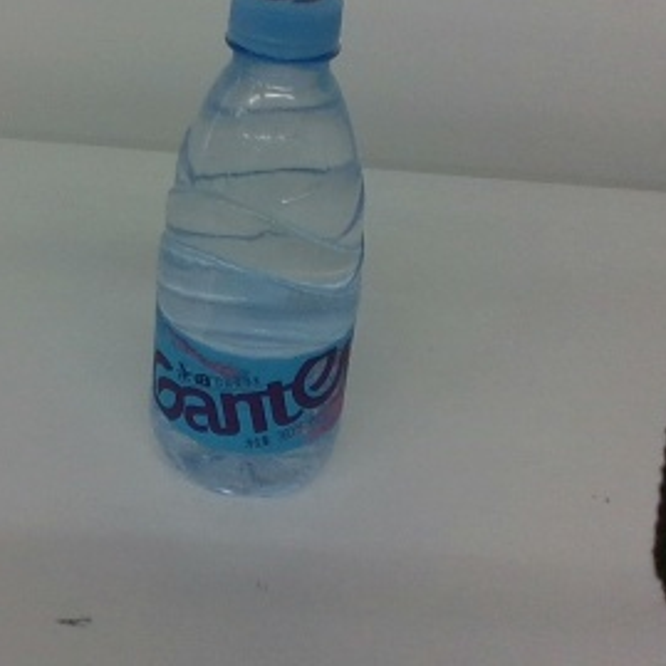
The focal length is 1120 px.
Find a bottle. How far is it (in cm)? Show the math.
Position in the image: (261, 241)
Edge pixels: (167, 226), (361, 247)
Apparent span = √((361 - 167)² + (247 - 226)²) = 195 px
Physical span ≈ 6.0 cm
Depth = focal length · physical span / apparent span = 1120 · 6.0 / 195 = 34.5 cm
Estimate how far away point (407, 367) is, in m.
0.456
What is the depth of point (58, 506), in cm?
37.1
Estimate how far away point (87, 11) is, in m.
0.610
